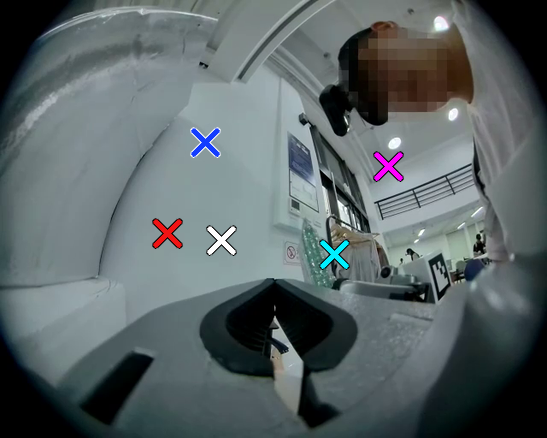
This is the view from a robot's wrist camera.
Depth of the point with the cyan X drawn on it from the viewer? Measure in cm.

111.0 cm

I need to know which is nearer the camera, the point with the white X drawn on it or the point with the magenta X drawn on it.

The point with the white X drawn on it

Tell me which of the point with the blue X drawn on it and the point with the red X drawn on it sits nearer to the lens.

The point with the red X drawn on it

